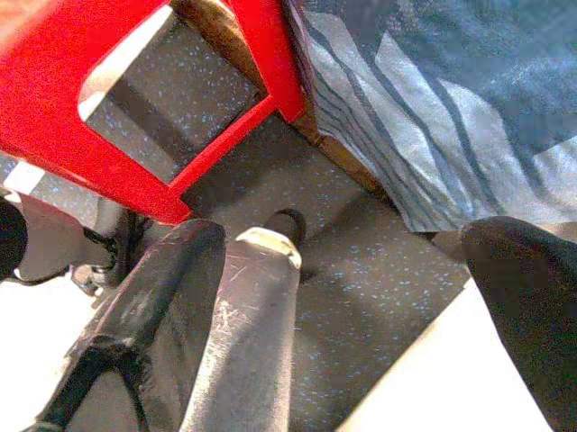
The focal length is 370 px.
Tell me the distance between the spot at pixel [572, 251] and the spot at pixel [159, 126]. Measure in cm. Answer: 64.6 cm
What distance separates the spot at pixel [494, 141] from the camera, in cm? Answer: 24.9 cm
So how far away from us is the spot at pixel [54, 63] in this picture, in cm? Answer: 25.2 cm
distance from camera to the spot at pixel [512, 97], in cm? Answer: 21.0 cm
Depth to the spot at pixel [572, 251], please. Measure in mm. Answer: 69 mm
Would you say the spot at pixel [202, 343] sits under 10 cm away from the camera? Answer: Yes
